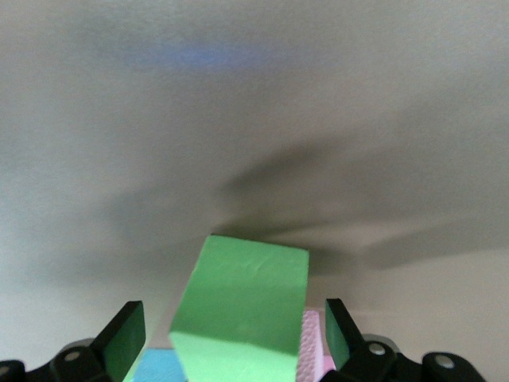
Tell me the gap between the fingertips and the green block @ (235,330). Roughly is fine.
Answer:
roughly 3 centimetres
